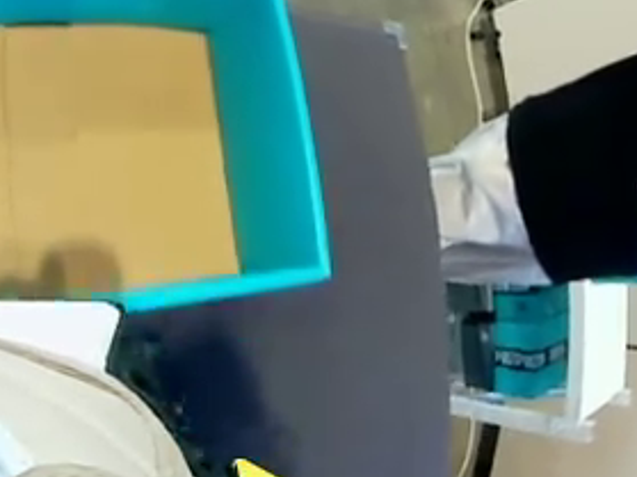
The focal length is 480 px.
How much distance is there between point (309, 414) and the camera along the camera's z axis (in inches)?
19.97

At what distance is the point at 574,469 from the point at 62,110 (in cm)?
190.3

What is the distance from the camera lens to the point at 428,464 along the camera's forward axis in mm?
620

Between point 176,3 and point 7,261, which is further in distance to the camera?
point 176,3

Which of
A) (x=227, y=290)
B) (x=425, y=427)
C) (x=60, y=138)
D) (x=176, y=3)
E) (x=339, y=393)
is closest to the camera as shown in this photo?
(x=227, y=290)

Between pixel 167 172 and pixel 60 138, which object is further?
pixel 167 172

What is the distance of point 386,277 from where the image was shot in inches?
23.33

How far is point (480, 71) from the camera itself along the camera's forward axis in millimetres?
2254

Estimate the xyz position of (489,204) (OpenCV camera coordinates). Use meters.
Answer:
(0.280, -0.059, 0.746)

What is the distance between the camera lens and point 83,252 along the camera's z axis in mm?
381

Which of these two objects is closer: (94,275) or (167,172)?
(94,275)

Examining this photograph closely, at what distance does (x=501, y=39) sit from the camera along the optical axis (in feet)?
7.346

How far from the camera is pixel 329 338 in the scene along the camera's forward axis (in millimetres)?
533

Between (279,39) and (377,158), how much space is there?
0.856ft

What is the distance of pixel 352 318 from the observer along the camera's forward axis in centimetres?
55.4

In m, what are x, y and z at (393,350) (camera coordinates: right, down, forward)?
(0.098, 0.137, 0.590)

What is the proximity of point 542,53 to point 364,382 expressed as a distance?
6.903 feet

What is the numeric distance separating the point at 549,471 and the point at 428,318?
1.451m

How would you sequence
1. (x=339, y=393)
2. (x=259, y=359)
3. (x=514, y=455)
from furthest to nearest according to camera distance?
1. (x=514, y=455)
2. (x=339, y=393)
3. (x=259, y=359)

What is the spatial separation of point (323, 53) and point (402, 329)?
0.359 m

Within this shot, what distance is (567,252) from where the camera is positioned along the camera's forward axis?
71.6 centimetres

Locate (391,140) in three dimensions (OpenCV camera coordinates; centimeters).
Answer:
(10.0, -12.9, 62.6)

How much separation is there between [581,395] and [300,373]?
95.5 cm
